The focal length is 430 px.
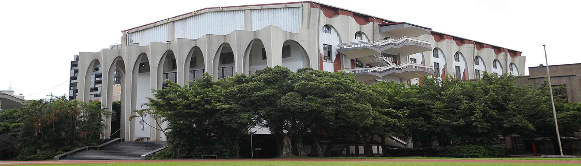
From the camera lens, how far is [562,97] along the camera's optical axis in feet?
127

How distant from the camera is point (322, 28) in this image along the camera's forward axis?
4772 centimetres

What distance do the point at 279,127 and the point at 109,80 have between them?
29927mm

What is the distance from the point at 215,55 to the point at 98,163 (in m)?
20.0

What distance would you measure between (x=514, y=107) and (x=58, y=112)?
1538 inches

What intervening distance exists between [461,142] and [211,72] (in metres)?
25.9

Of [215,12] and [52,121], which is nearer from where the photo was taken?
[52,121]

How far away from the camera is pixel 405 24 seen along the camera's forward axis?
51531mm

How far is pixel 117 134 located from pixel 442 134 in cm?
3972

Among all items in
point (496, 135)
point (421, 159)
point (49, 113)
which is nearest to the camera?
point (421, 159)

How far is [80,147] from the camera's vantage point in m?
42.2

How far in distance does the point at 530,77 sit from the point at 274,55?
80.5 feet

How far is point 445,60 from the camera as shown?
61.4 meters

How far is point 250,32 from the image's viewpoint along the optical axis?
45.2 m

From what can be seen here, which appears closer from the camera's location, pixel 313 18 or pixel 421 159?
pixel 421 159

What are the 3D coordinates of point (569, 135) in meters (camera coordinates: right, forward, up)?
(20.83, 32.41, -3.96)

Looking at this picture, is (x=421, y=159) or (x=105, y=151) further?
(x=105, y=151)

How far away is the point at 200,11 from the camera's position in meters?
52.2

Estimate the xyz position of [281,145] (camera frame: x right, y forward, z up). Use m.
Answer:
(-0.72, 34.88, -5.04)

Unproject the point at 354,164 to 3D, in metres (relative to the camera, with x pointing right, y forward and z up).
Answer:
(3.30, 22.33, -4.17)

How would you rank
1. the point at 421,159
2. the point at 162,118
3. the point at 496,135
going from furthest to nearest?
the point at 162,118, the point at 496,135, the point at 421,159

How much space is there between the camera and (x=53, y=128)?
40.7 m

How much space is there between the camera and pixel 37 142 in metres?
40.5
